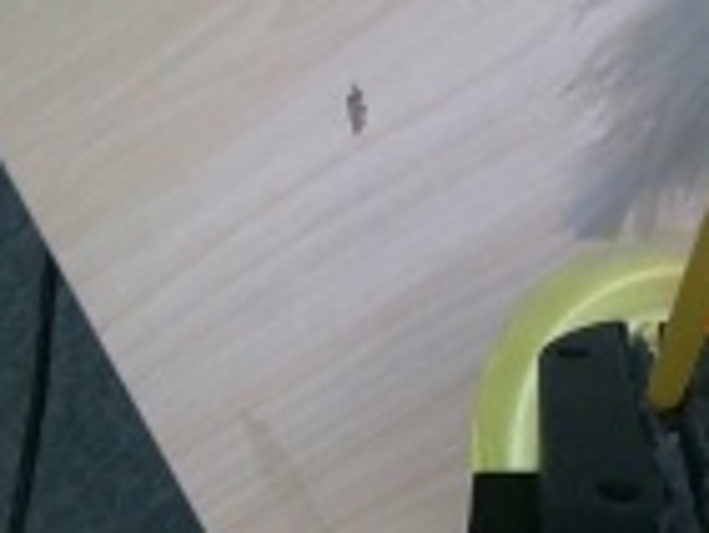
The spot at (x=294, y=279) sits 359 mm from the camera.
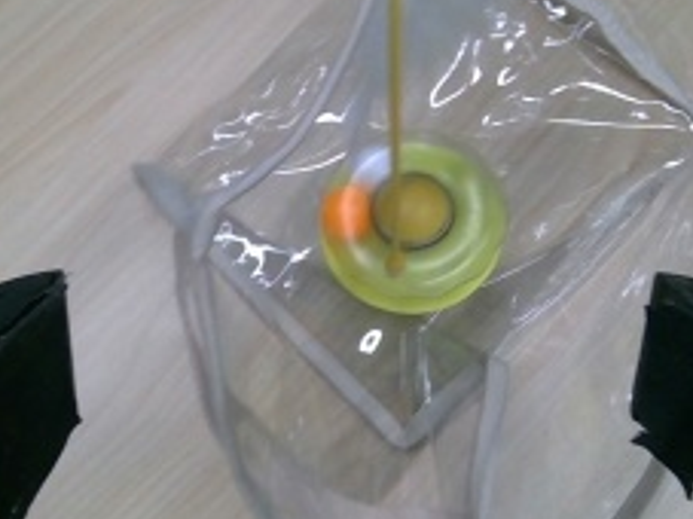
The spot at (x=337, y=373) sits 343 mm from the camera.
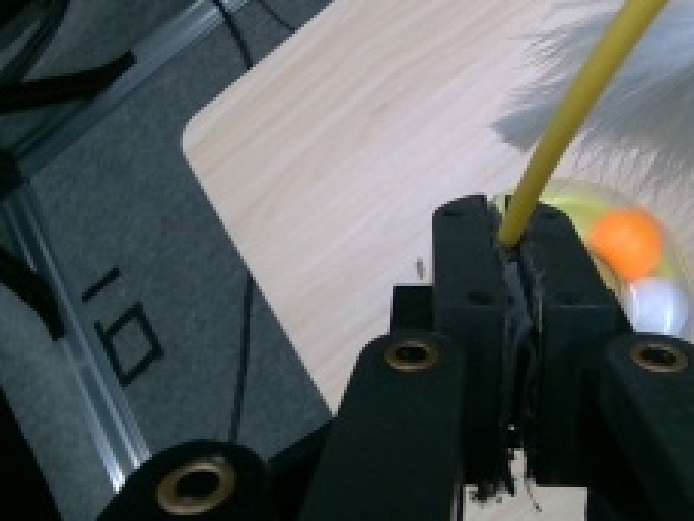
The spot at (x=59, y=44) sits 1534 mm from the camera.
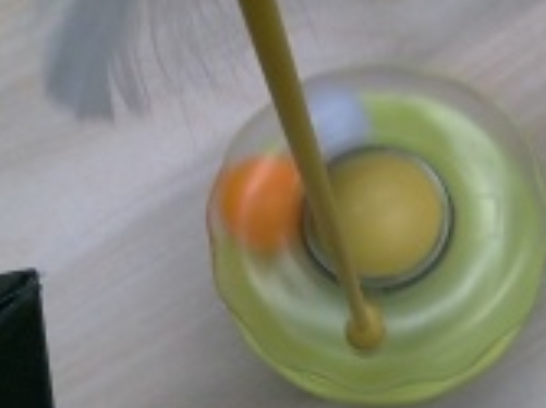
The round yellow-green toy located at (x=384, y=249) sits 168 mm from the camera.
